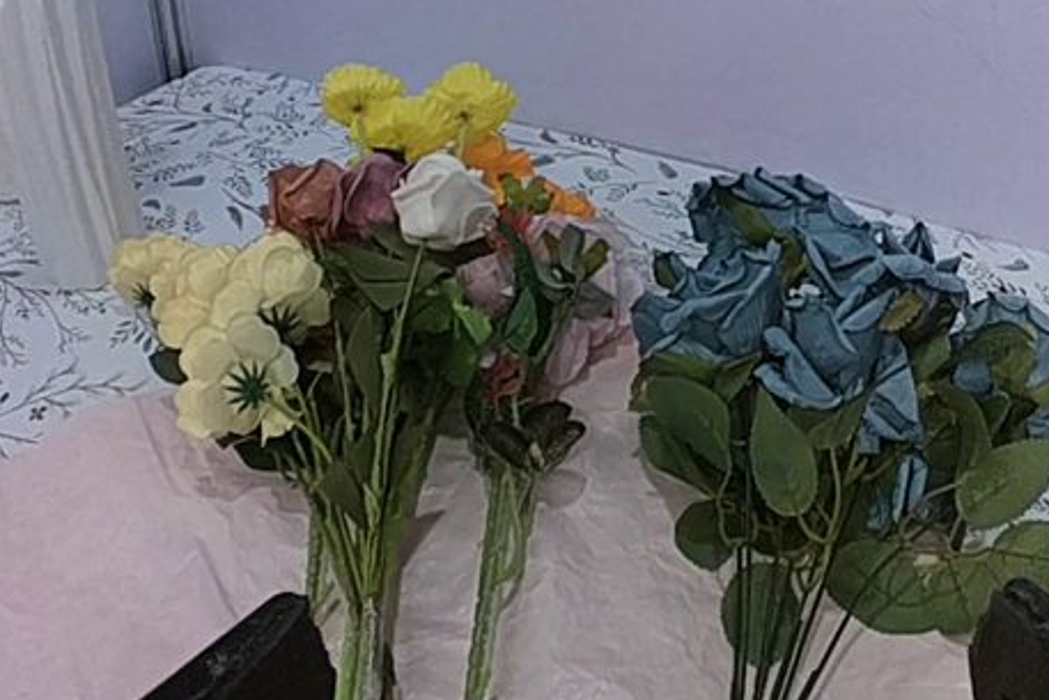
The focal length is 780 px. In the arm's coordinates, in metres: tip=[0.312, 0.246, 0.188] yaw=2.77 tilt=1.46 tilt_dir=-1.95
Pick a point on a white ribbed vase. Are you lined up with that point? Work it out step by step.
White ribbed vase: pixel (37, 28)
Where the gripper would land if lowered straight down: below the picture
Offset right in the picture ≈ -0.336 m
Offset up in the picture ≈ 0.296 m
Picture right, in the arm's axes = (cos(yaw), sin(yaw)) = (cos(2.77), sin(2.77)) = (-0.932, 0.363)
Picture up, in the arm's axes = (-sin(yaw), cos(yaw)) = (-0.363, -0.932)
Move = offset right × picture right + offset up × picture up = -0.336 × (-0.932, 0.363) + 0.296 × (-0.363, -0.932) = (0.206, -0.398) m
New position = tip + move = (0.312, 0.246) + (0.206, -0.398) = (0.518, -0.152) m
Length of the move = √(0.206² + (-0.398)²) = 0.448 m
Lined up (within 0.02 m)? 0.448 ≥ 0.02, so no
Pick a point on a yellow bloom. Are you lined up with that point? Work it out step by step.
Yellow bloom: pixel (354, 90)
Where the gripper would land if lowered straight down: below the picture
Offset right in the picture ≈ -0.168 m
Offset up in the picture ≈ 0.370 m
Picture right, in the arm's axes = (cos(yaw), sin(yaw)) = (cos(2.77), sin(2.77)) = (-0.932, 0.363)
Picture up, in the arm's axes = (-sin(yaw), cos(yaw)) = (-0.363, -0.932)
Move = offset right × picture right + offset up × picture up = -0.168 × (-0.932, 0.363) + 0.370 × (-0.363, -0.932) = (0.022, -0.406) m
New position = tip + move = (0.312, 0.246) + (0.022, -0.406) = (0.334, -0.160) m
Length of the move = √(0.022² + (-0.406)²) = 0.407 m
Lined up (within 0.02 m)? 0.407 ≥ 0.02, so no
